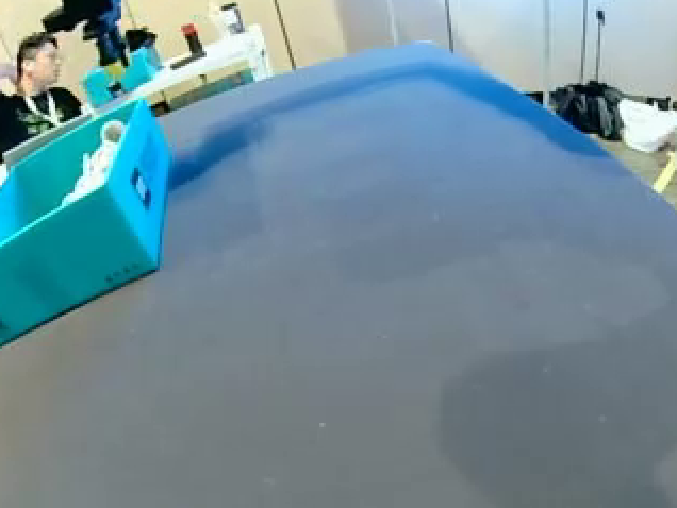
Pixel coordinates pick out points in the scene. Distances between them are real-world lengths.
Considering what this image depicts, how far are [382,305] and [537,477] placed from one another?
8.32 inches

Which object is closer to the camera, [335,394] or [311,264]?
[335,394]

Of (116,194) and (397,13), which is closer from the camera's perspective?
(116,194)

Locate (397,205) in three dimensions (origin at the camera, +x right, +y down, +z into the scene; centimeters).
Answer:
(6.9, -6.0, 53.7)

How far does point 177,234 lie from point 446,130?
42.1cm

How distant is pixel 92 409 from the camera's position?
39.7 cm

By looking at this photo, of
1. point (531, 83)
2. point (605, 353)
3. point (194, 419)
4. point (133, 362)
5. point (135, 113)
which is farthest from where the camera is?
point (531, 83)

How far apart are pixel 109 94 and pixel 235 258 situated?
1.62 meters

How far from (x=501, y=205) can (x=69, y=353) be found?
0.55 meters

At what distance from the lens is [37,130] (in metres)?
1.60

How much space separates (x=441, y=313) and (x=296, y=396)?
149 mm

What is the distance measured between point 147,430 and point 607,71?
2850mm

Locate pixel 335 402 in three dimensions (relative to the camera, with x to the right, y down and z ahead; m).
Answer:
(-0.003, 0.120, 0.349)

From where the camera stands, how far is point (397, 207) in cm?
53.5

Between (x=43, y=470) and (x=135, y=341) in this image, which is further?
(x=135, y=341)

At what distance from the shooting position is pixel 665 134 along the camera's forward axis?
1912 mm

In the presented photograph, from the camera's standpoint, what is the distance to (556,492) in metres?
0.26

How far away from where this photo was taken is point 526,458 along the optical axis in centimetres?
28.0

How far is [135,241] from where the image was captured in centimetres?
50.9

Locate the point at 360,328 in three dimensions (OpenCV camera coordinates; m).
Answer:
(0.020, 0.067, 0.404)

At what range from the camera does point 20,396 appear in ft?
1.43

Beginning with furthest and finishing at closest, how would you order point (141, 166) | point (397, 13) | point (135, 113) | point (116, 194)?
point (397, 13) → point (135, 113) → point (141, 166) → point (116, 194)

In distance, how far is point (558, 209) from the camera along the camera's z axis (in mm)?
486
